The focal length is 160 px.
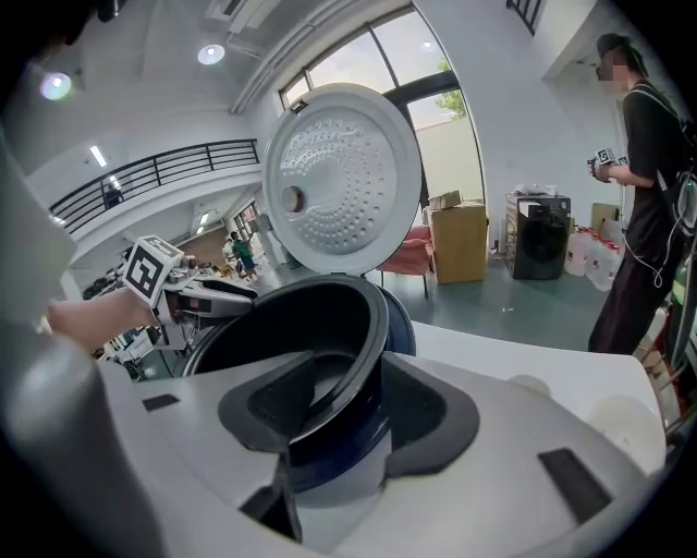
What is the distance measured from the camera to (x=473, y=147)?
171.6cm

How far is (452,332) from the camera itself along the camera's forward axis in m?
0.334

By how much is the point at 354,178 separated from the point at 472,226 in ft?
5.416

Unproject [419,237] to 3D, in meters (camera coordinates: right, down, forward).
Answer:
(0.817, -0.407, 1.775)

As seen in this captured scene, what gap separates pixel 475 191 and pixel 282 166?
2.914 m

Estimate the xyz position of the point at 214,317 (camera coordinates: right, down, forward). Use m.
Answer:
(-0.195, 0.065, 0.196)

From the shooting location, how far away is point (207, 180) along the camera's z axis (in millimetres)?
2667

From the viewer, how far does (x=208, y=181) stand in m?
2.736

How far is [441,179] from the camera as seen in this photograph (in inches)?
87.61

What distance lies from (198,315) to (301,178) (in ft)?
0.827

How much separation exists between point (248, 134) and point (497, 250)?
20.252ft

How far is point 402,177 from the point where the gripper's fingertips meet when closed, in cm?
17.2

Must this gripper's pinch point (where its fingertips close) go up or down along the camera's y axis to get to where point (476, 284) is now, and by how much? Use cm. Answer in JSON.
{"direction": "down", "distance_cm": 7.9}

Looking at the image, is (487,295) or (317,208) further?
(487,295)

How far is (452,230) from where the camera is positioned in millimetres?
1402

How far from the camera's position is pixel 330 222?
0.236 m

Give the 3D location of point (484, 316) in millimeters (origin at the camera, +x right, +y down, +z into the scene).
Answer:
(1141, 370, 1132)

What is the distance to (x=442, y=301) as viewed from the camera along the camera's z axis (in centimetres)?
147.4

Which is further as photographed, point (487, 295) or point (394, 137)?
point (487, 295)

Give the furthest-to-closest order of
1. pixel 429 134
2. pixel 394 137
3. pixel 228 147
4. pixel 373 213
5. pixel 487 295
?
pixel 228 147
pixel 429 134
pixel 487 295
pixel 373 213
pixel 394 137

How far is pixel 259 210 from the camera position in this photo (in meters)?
4.997

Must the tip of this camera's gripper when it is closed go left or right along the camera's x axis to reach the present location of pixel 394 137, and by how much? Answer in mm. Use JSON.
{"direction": "right", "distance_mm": 55}

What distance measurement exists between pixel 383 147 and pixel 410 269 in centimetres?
153.6

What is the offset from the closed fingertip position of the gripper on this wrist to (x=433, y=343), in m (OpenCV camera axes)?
(0.198, 0.106, 0.221)

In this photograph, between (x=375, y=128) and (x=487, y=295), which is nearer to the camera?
(x=375, y=128)

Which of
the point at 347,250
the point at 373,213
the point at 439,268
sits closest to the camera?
the point at 373,213

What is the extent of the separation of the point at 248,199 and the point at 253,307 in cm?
656.0
